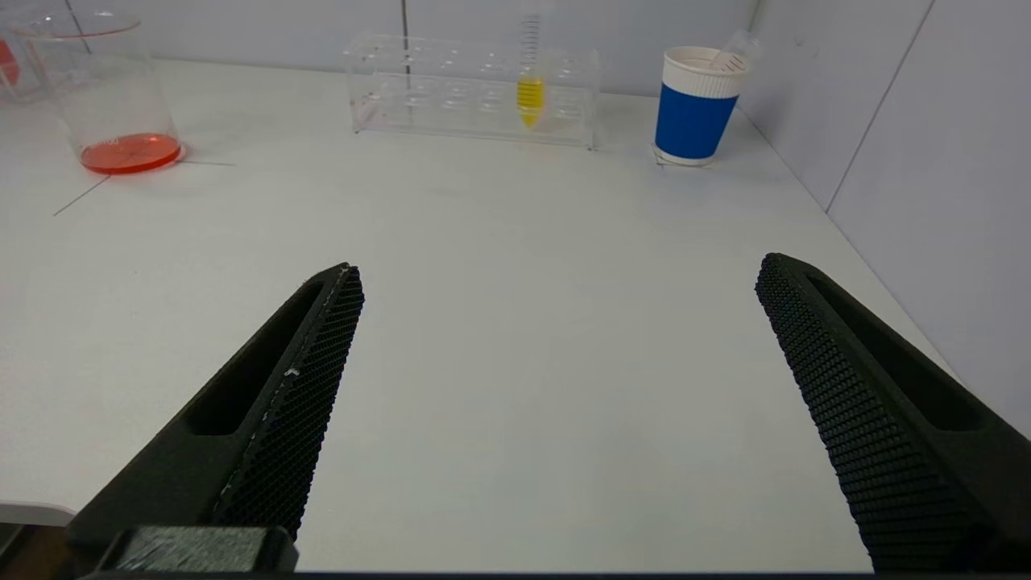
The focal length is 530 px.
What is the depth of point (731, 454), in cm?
25.0
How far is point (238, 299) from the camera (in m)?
0.313
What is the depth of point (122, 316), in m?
0.296
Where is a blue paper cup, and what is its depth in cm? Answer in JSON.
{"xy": [699, 89], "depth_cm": 44.9}
